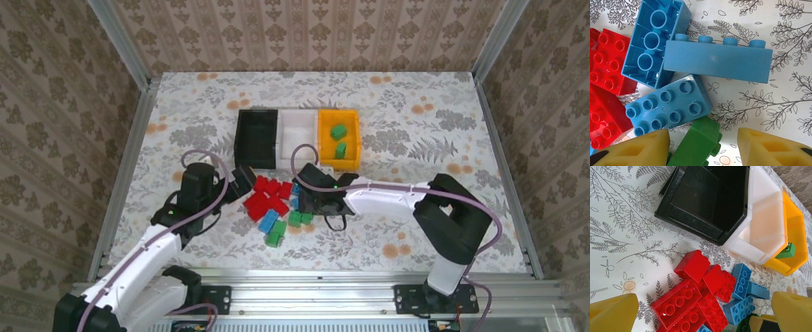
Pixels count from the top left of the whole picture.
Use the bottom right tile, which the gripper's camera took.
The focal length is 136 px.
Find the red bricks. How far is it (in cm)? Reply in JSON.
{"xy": [690, 304], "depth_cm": 18.7}
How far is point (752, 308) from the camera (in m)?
0.26
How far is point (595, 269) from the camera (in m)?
0.15
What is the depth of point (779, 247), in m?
0.27
